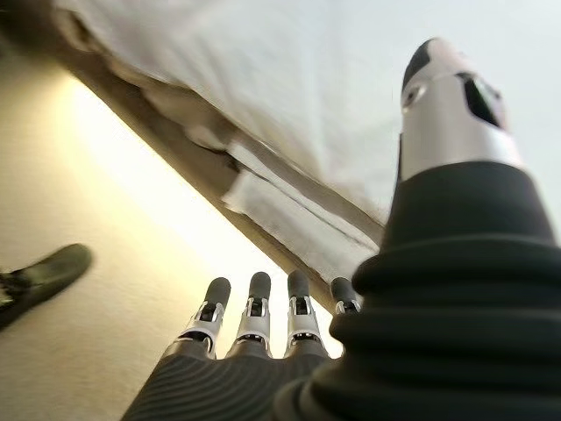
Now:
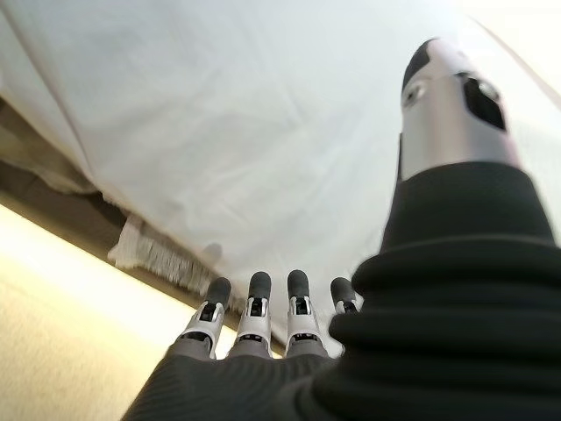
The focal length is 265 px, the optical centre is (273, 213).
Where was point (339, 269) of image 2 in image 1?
hidden
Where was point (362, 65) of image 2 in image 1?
[537, 29]
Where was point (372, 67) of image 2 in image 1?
[550, 33]
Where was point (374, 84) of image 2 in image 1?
[548, 54]
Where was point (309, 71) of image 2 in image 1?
[467, 30]
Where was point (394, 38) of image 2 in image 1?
out of view
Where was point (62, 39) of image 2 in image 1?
out of view
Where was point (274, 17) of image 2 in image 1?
out of view
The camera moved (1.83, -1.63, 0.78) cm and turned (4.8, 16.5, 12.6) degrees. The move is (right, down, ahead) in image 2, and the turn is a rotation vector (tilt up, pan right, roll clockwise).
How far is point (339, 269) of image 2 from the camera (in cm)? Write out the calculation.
Match in image 1: hidden, so can't triangulate
Estimated depth ≈ 24.4 cm
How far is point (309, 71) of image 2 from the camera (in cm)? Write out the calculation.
Match in image 1: (467, 30)
Lens distortion: small
With the camera's turn undone = (467, 30) rotated by (-4.8, -16.5, -12.6) degrees = (329, 57)
Disparity in x = 329 - 309 = 20 px
Pixels from centre = 329 - 273 = 56 px
Depth = (focal length × move right - pixels from centre × move ahead) / disparity = (265 × 1.83 - 56 × 0.78) / 20 = (484.95 - 43.68) / 20 = 441.27 / 20 = 22.1 cm
